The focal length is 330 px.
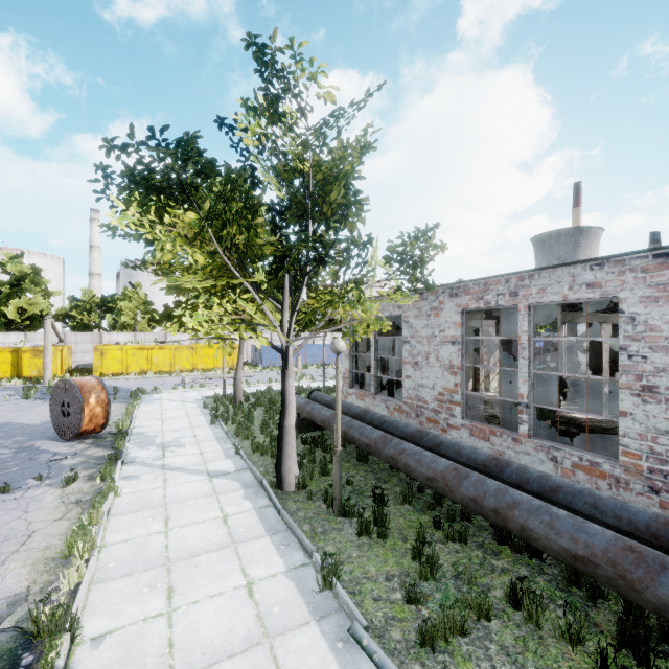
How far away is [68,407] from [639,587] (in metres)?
14.8

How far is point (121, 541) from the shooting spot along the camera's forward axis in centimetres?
576

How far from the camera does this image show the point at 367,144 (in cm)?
488

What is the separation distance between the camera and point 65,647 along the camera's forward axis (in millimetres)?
3662

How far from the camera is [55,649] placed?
3705 millimetres

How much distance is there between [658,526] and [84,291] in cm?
4551

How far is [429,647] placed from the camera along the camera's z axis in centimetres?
381

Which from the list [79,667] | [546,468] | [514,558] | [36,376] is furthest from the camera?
[36,376]

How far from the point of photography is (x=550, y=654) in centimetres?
372

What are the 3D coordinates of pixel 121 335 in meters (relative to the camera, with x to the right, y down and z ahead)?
(-21.88, 0.05, 34.41)

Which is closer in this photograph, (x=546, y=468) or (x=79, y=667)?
(x=79, y=667)

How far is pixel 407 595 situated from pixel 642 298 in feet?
20.6

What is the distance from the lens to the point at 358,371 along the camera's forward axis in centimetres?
1470

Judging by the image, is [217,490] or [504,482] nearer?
[504,482]

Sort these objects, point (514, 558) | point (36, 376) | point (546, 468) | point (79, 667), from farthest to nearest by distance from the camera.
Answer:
1. point (36, 376)
2. point (546, 468)
3. point (514, 558)
4. point (79, 667)

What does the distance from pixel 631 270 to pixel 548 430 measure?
168 inches

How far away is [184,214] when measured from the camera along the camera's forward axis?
231 inches

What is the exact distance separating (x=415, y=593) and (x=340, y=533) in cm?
190

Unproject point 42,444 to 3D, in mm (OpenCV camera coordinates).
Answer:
(-9465, 3572, 10836)

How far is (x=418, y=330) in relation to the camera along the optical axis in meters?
11.1

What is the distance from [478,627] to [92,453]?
1085cm

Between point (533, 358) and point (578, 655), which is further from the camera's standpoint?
point (533, 358)

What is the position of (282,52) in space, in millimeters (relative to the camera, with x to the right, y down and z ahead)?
(-694, -3777, 4484)
